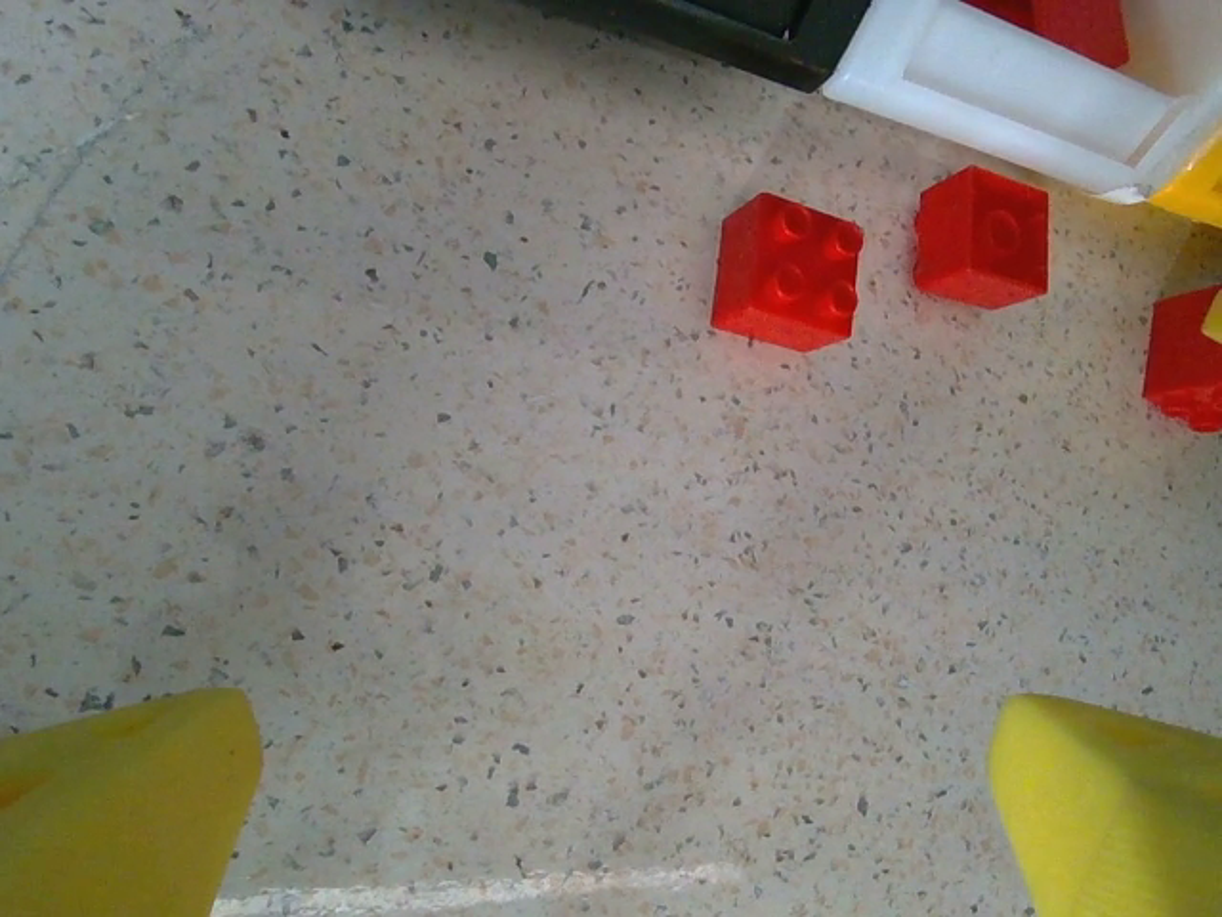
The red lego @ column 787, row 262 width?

35 mm

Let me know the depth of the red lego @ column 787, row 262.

184 mm

